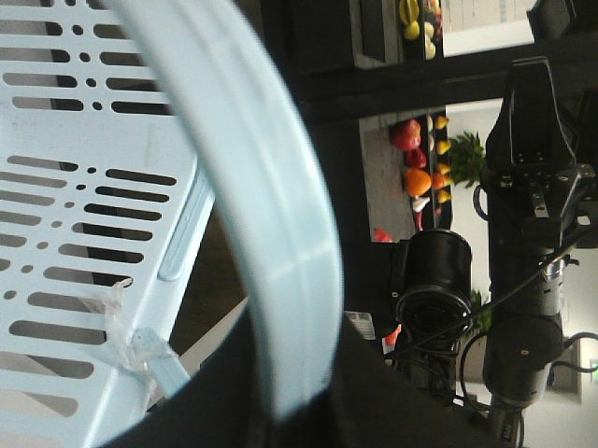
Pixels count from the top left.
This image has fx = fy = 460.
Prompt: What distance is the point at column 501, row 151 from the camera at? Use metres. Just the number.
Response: 0.319

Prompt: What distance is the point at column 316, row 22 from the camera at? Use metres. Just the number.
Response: 0.811

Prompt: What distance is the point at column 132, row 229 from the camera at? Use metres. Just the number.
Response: 0.284

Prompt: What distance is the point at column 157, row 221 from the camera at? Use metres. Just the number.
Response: 0.288

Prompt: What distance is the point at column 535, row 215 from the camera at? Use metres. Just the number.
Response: 0.303

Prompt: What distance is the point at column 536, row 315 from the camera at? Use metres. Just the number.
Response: 0.355

